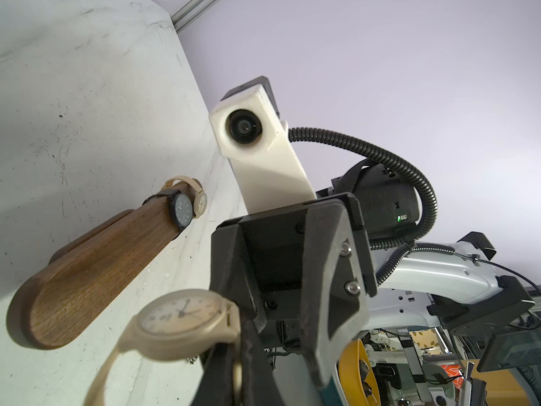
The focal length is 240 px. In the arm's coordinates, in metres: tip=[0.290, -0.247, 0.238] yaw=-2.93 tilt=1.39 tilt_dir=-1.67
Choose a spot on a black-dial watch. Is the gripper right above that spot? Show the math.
Black-dial watch: at (180, 211)
Going straight down, the gripper lands at: (240, 333)
Error right in the image: about 0.064 m, ignoring height (the point only appears left of the landing spot because of the viewpoint)
Error up in the image: about 0.161 m
Image right, in the arm's axes = (cos(yaw), sin(yaw)) = (cos(-2.93), sin(-2.93)) = (-0.978, -0.210)
Image up, in the arm's axes = (-sin(yaw), cos(yaw)) = (0.210, -0.978)
Move = error right * image right + error up * image up = 0.064 * (-0.978, -0.210) + 0.161 * (0.210, -0.978) = (-0.029, -0.171) m
Target = tip + move = (0.290, -0.247) + (-0.029, -0.171) = (0.261, -0.418) m
Distance to move = sqrt((-0.029)^2 + (-0.171)^2) = 0.173 m
Lined up (within 0.02 m)? 0.173 >= 0.02, so no
